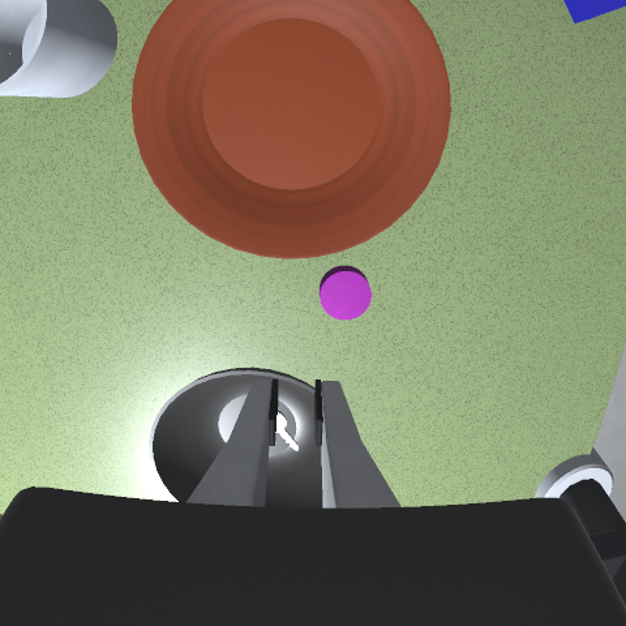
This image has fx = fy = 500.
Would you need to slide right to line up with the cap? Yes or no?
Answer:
Yes
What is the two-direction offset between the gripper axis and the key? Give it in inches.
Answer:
0.4in to the left and 7.5in down in the gripper frame.
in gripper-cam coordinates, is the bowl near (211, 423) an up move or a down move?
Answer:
It has to go down to point at the bowl near (211, 423).
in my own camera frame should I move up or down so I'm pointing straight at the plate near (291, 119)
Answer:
Nudge it up.
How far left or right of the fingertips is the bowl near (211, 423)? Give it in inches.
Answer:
That's 2.9in to the left.
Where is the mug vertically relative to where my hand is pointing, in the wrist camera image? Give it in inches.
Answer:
Should be 5.7in up.
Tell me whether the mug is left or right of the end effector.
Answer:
I'd say left.
